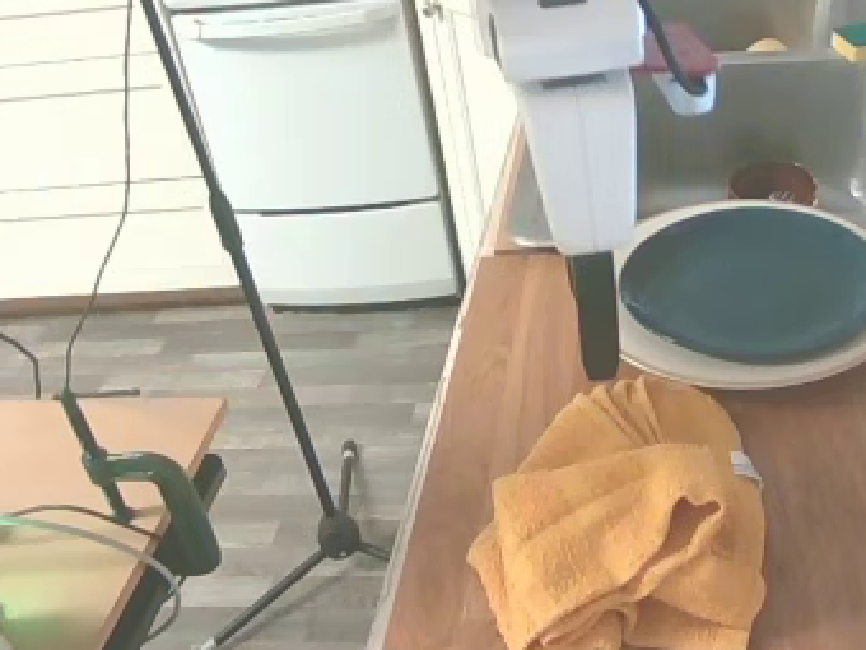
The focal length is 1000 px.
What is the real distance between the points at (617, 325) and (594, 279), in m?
0.033
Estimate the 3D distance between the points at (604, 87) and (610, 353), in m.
0.156
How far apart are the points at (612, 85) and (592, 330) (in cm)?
14.0
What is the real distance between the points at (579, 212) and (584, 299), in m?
0.078
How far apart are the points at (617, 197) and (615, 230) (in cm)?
1.5
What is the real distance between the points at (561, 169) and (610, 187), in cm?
2.3
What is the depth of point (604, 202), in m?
0.444
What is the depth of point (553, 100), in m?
0.440
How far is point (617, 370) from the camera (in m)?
0.538
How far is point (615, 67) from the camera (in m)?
0.434
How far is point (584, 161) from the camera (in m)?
0.439
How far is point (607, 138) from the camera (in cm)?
43.7
